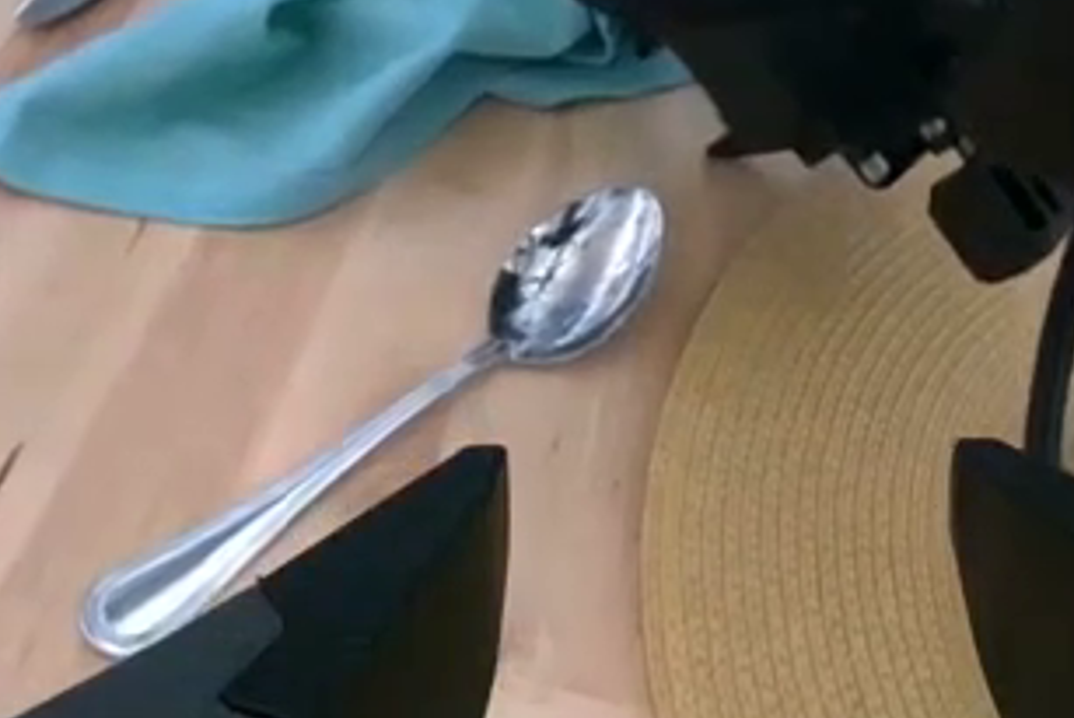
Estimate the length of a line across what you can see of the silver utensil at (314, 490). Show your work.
Actual size: about 17.5 cm
Endpoints: (112, 654), (659, 211)
Size in pixels = sqrt((659 - 112)^2 + (654 - 211)^2) = 704 px
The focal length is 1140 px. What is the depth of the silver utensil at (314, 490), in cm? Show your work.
Distance = focal length * actual size / size in pixels = 1140 * 17.5 / 704 = 28.3 cm
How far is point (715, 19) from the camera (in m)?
0.237
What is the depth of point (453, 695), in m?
0.085
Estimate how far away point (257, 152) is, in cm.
34.1
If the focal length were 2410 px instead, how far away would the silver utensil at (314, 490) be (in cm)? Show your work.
Distance = focal length * actual size / size in pixels = 2410 * 17.5 / 704 = 59.9 cm
